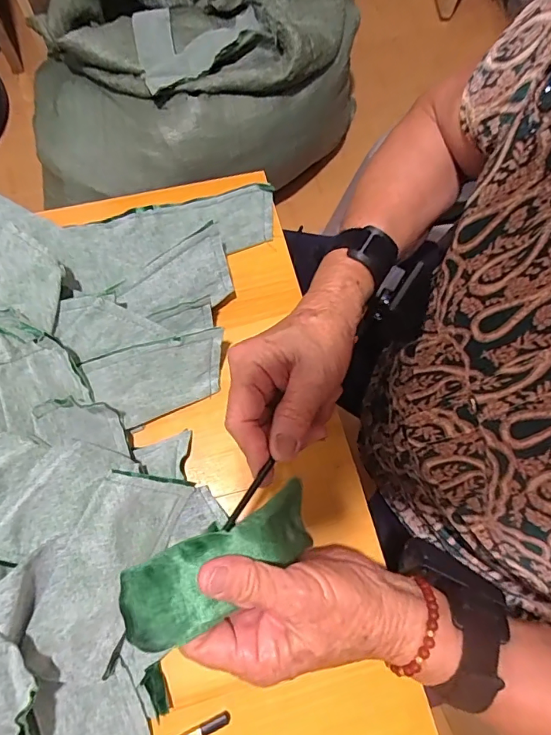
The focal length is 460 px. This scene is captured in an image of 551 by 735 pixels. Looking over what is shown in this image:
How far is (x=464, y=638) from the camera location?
263 mm

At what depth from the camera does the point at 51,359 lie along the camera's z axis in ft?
1.14

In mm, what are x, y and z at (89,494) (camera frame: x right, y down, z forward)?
(-129, 88, 311)

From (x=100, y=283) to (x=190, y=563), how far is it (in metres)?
0.26

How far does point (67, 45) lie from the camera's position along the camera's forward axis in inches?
30.04

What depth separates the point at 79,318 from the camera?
36.4 centimetres

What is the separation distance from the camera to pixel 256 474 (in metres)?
0.30

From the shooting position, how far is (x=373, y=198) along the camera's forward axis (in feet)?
1.23

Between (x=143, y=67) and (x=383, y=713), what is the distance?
0.95m

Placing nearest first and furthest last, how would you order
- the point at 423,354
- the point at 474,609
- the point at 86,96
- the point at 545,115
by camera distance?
the point at 545,115 → the point at 474,609 → the point at 423,354 → the point at 86,96

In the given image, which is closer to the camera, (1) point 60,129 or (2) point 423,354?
(2) point 423,354

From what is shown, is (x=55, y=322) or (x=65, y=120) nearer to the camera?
(x=55, y=322)

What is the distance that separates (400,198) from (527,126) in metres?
0.12

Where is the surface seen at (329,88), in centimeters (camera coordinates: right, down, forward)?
(10.2, -53.8, 92.0)

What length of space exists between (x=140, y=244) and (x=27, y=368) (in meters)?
0.16

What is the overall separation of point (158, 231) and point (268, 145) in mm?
521

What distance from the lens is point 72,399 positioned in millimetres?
334

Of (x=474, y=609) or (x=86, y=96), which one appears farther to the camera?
(x=86, y=96)

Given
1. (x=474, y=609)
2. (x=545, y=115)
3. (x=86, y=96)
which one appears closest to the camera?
(x=545, y=115)

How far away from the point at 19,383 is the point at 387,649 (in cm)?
29.5

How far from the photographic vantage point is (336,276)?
0.34 metres

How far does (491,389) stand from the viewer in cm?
28.2

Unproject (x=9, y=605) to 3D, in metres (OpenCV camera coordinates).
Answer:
(-0.162, 0.144, 0.269)
